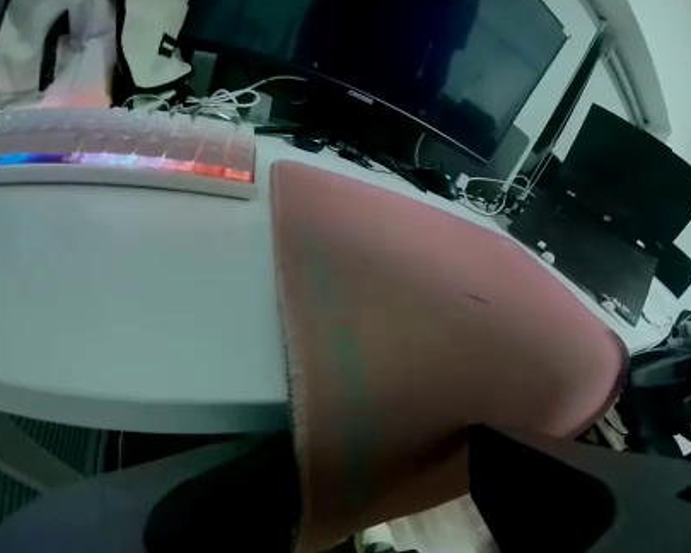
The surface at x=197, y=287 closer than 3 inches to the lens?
no

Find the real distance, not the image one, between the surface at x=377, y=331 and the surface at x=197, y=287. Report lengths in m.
around 0.077 meters

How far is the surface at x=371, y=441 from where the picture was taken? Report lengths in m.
around 0.069 meters

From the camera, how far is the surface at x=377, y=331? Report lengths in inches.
around 4.4 inches

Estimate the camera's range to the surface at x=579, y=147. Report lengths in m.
around 0.472 meters

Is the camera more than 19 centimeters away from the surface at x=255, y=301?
no

